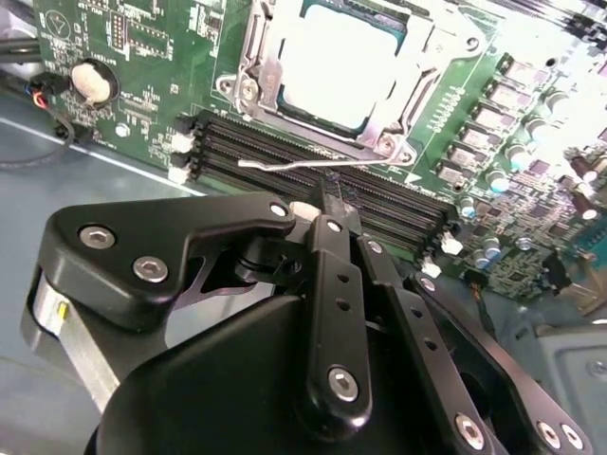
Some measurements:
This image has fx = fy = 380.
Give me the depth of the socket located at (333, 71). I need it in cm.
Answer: approx. 15.9 centimetres
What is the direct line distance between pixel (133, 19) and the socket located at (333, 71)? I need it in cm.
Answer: approx. 9.5 centimetres
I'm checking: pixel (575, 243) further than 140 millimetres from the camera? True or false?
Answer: true
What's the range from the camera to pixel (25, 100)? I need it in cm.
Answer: approx. 22.4 centimetres
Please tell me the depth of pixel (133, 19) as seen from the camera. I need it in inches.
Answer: approx. 6.6 inches
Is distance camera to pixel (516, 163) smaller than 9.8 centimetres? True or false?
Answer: false
